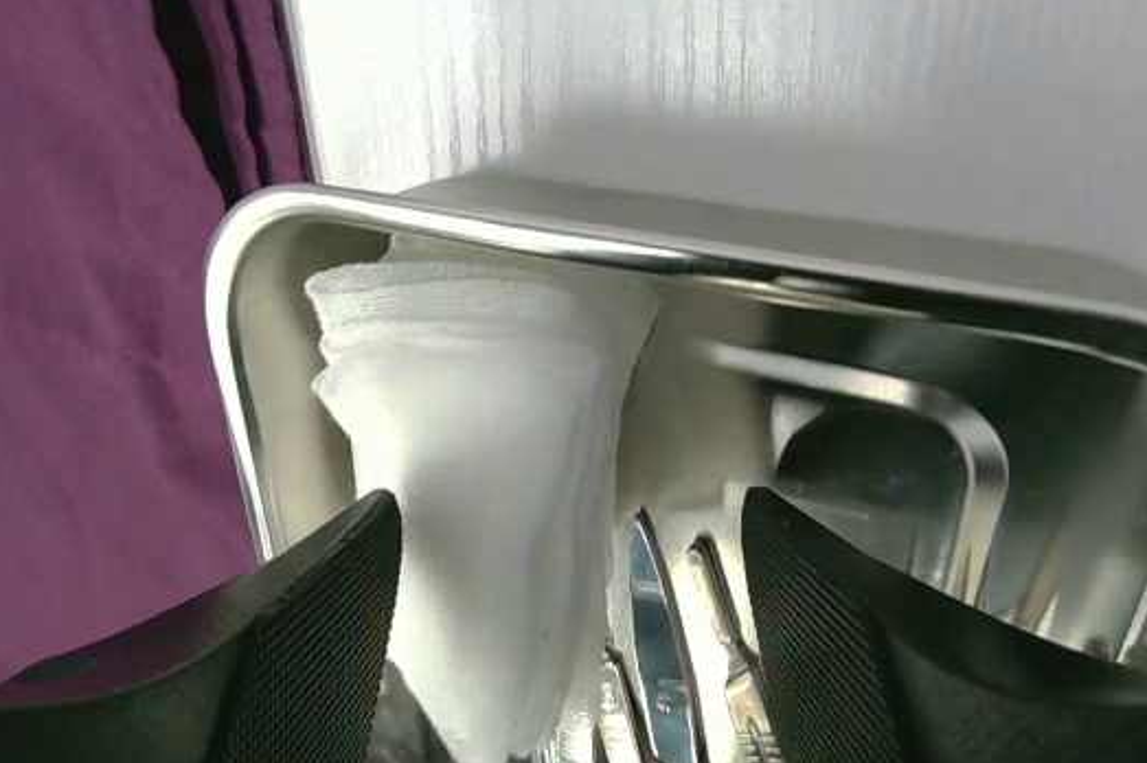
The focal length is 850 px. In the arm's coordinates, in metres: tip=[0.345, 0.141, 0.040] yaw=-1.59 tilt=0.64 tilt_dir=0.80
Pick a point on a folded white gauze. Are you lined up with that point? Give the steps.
Folded white gauze: at (481, 468)
Spot straight below the gripper: (571, 511)
Error right in the picture ≈ -0.008 m
Error up in the picture ≈ 0.013 m
Picture right, in the arm's axes = (cos(yaw), sin(yaw)) = (cos(-1.59), sin(-1.59)) = (-0.019, -1.000)
Picture up, in the arm's axes = (-sin(yaw), cos(yaw)) = (1.000, -0.019)
Move = error right × picture right + error up × picture up = -0.008 × (-0.019, -1.000) + 0.013 × (1.000, -0.019) = (0.013, 0.008) m
New position = tip + move = (0.345, 0.141) + (0.013, 0.008) = (0.358, 0.149) m
Distance to move = √(0.013² + 0.008²) = 0.015 m
Lined up (within 0.02 m)? 0.015 < 0.02, so yes
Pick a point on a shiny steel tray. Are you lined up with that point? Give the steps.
Shiny steel tray: at (764, 268)
Spot straight below the gripper: (571, 511)
Error right in the picture ≈ 0.035 m
Error up in the picture ≈ 0.054 m
Picture right, in the arm's axes = (cos(yaw), sin(yaw)) = (cos(-1.59), sin(-1.59)) = (-0.019, -1.000)
Picture up, in the arm's axes = (-sin(yaw), cos(yaw)) = (1.000, -0.019)
Move = error right × picture right + error up × picture up = 0.035 × (-0.019, -1.000) + 0.054 × (1.000, -0.019) = (0.053, -0.036) m
New position = tip + move = (0.345, 0.141) + (0.053, -0.036) = (0.398, 0.105) m
Distance to move = √(0.053² + (-0.036)²) = 0.064 m
Lined up (within 0.02 m)? 0.064 ≥ 0.02, so no
